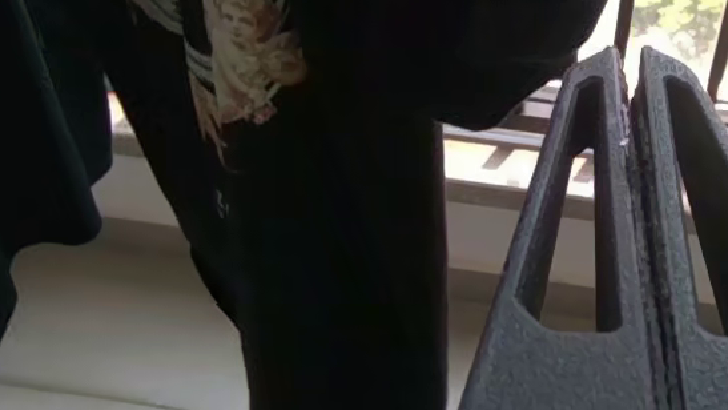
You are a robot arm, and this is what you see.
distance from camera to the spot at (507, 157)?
3.9 feet
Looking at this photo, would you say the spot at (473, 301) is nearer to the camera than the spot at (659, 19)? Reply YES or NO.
NO
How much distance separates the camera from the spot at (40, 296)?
4.7 feet
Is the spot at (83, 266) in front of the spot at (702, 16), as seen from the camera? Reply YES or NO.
NO
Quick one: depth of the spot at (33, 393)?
4.4 feet
